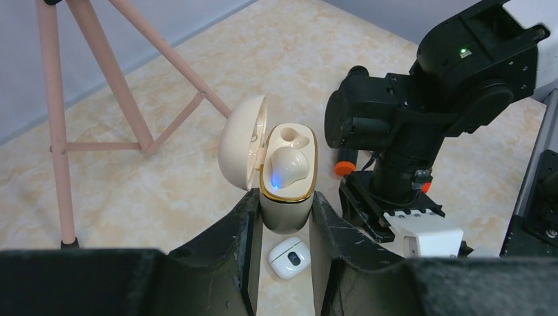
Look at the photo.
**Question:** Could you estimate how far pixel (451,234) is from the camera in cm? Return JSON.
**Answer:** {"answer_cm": 26.6}

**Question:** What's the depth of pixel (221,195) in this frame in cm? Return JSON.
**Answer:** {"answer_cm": 45.3}

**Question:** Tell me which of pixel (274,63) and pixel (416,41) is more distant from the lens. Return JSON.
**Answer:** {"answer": "pixel (416,41)"}

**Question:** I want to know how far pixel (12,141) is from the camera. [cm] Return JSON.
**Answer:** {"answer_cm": 48.2}

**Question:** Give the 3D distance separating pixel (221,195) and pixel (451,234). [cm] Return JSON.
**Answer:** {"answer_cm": 30.7}

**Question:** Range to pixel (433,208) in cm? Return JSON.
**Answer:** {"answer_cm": 31.9}

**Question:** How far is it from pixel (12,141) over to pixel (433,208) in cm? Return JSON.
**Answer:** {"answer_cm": 62.3}

